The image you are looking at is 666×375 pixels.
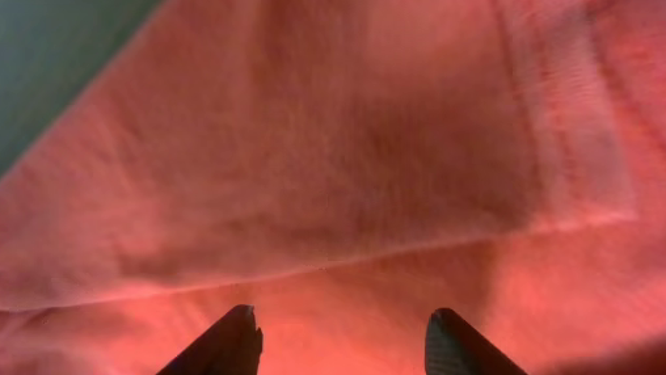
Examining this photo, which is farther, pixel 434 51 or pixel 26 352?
pixel 26 352

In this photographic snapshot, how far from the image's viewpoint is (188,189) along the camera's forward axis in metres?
0.15

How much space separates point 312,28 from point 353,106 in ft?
0.08

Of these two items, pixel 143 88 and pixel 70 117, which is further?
pixel 70 117

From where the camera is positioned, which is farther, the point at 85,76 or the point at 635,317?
the point at 85,76

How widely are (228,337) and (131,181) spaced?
0.367ft

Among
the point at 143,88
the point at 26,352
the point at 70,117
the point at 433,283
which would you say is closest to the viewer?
the point at 433,283

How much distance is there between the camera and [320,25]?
4.29 inches

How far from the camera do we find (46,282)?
225 mm

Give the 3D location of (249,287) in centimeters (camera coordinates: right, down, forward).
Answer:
(-2.9, 3.4, 14.8)

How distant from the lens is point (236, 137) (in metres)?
0.13

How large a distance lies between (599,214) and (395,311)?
0.06m

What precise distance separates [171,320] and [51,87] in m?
0.11

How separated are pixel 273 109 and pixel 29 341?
237 millimetres

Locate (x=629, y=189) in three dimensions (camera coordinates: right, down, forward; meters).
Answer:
(0.060, 0.000, 0.084)

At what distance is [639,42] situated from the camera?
78 mm

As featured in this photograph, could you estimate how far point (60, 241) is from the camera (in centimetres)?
20.6

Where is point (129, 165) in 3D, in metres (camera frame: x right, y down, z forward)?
(-0.078, -0.008, 0.164)

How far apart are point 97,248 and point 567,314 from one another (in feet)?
0.60

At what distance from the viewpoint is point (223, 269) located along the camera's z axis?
0.15 metres

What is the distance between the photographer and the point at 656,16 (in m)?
0.07

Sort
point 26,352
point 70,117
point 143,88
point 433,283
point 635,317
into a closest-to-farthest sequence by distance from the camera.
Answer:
1. point 635,317
2. point 433,283
3. point 143,88
4. point 70,117
5. point 26,352

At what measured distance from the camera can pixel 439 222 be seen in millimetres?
107
